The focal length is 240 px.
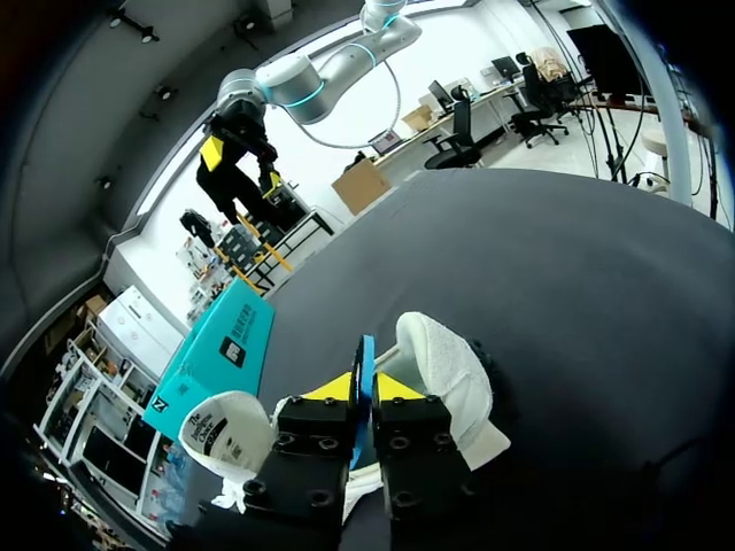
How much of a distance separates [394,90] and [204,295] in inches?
152.12

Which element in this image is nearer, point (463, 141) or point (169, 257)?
point (463, 141)

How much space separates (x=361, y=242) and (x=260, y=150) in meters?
0.38

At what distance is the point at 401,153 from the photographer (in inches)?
103.38

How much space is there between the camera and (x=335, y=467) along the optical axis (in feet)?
0.18

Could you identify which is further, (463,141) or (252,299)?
(463,141)

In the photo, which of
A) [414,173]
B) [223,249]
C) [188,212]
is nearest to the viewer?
[414,173]

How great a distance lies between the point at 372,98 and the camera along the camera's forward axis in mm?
2510

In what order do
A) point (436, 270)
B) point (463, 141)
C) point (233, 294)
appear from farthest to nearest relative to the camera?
point (463, 141) > point (233, 294) > point (436, 270)

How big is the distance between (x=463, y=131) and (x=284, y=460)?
2432mm

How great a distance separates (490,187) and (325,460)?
499mm

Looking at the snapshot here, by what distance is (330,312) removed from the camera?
458 millimetres

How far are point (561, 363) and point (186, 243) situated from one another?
3.84m

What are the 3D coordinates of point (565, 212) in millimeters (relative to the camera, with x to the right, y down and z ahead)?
(266, -91, 231)

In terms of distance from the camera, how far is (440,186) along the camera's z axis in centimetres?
58.6

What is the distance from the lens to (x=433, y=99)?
251.2 centimetres

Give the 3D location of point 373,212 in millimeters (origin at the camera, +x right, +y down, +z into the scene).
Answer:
(29, -231, 795)

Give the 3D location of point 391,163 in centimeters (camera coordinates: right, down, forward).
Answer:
(32.4, -148.6, 279.1)

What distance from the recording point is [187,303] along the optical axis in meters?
2.97

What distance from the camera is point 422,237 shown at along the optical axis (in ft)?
1.46

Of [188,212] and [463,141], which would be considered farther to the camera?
[188,212]

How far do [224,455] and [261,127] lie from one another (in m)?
0.41

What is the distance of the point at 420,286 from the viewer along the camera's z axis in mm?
338
